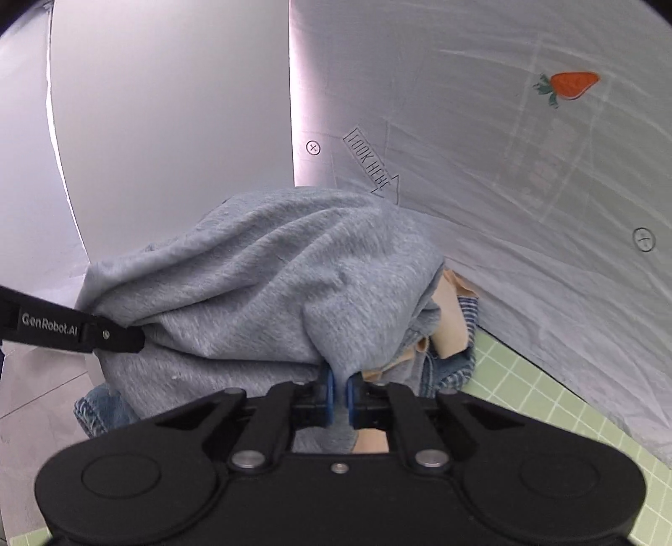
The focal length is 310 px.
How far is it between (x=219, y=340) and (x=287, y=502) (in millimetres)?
107

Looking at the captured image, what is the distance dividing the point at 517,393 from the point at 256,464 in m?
0.369

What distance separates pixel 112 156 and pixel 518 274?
604 mm

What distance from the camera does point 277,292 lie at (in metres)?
0.139

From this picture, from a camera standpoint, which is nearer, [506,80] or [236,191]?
[506,80]

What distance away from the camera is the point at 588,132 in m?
0.215

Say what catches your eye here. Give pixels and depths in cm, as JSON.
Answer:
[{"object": "denim", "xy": [454, 370], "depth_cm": 31.2}, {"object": "green grid mat", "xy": [524, 390], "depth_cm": 32.8}]

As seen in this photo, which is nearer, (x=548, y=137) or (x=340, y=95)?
(x=548, y=137)

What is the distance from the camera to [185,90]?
1.178 feet

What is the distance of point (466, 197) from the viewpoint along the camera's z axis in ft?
1.310

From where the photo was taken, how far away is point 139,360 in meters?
0.148

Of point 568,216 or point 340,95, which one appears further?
point 340,95

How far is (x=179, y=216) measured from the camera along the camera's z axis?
0.450 metres

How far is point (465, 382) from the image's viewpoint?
32.5 centimetres

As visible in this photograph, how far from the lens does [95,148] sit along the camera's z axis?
312mm

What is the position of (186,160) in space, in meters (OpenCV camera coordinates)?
(-0.244, -0.205, 0.418)

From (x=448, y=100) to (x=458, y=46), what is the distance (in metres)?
0.079

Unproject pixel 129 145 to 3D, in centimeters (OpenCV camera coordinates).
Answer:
(-31.5, -21.6, 34.7)
